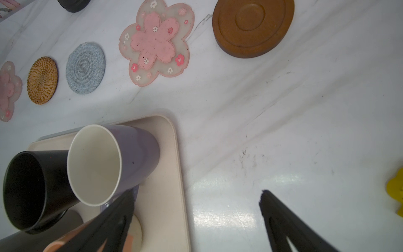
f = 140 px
Query: The tray seen at (x=168, y=174) sideways from the fingers: how far?
Result: 4.3 cm to the left.
Query: How far off is the tray seen at (x=168, y=174) from whoever took this picture?
Result: 22.8 cm.
